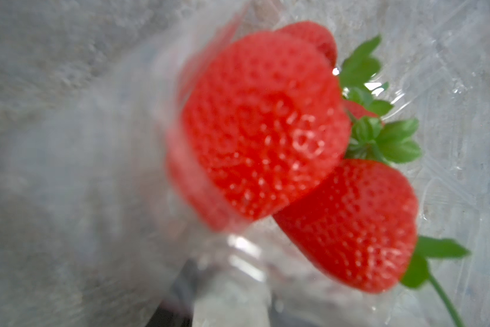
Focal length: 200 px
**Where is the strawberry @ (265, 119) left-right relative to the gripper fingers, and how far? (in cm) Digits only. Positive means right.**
1.0

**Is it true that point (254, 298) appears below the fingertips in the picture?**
yes

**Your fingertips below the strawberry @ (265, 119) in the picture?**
yes

